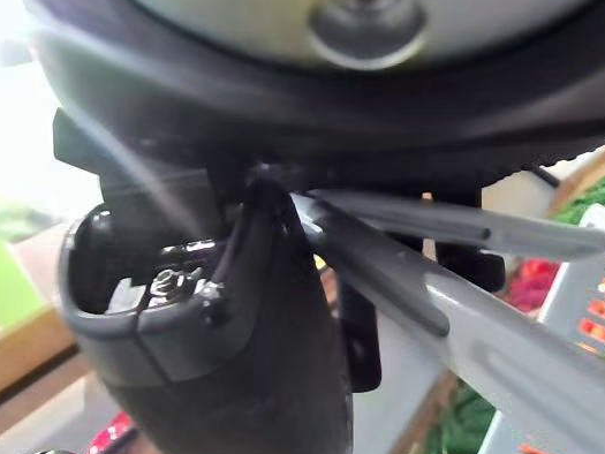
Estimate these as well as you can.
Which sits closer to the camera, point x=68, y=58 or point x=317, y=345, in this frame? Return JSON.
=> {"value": "point x=68, y=58"}
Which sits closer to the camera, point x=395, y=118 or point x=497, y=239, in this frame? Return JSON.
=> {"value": "point x=395, y=118"}
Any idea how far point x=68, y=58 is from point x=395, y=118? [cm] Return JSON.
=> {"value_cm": 4.9}
